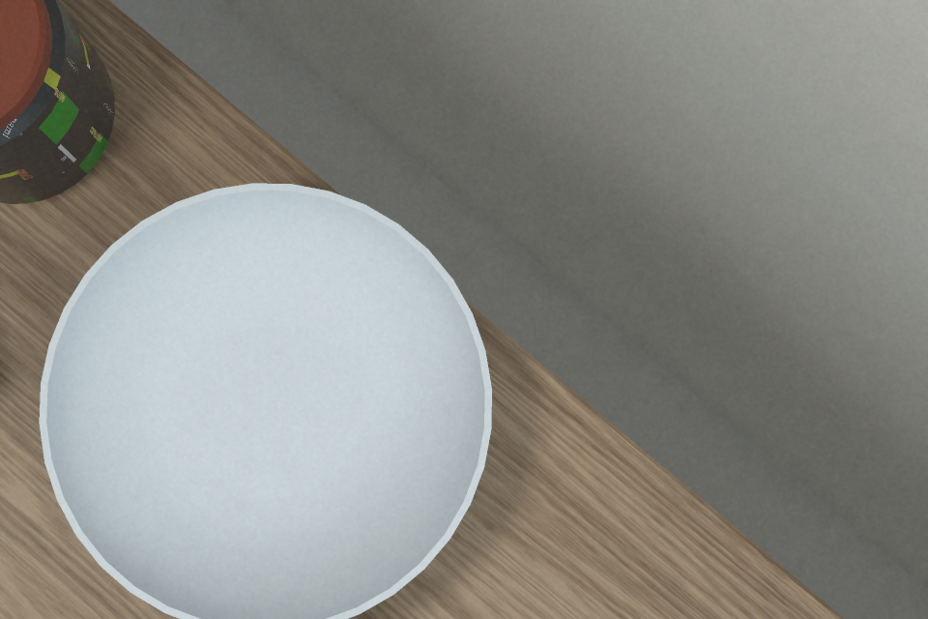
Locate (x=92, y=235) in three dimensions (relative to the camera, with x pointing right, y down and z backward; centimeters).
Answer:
(-16.6, -3.3, -73.6)

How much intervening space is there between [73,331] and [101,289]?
21 mm

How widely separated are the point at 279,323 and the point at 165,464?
7.9cm

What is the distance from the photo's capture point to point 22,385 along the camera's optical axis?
0.728 m

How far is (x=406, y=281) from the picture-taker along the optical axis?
28.04 inches

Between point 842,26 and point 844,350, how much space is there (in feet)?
1.431

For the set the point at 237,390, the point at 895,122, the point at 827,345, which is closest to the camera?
the point at 895,122

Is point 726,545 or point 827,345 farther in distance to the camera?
point 827,345

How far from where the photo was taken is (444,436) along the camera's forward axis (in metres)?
0.710

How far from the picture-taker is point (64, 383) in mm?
693

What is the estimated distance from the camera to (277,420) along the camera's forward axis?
72.5cm

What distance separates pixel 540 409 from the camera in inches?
28.86

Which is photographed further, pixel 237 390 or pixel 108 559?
pixel 237 390

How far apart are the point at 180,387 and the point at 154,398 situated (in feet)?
0.040

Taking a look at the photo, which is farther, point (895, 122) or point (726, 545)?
point (726, 545)

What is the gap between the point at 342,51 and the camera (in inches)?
54.58

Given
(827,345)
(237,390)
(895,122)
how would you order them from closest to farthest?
(895,122)
(237,390)
(827,345)

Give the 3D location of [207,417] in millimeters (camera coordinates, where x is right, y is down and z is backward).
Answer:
(-113, 47, -725)

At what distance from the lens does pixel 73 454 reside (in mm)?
694

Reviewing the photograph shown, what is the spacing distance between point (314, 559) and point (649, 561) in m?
0.147

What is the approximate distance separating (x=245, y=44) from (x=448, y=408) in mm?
955

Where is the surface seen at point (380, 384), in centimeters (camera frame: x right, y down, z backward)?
(-3.7, 3.3, -72.8)

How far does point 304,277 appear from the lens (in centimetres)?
72.7
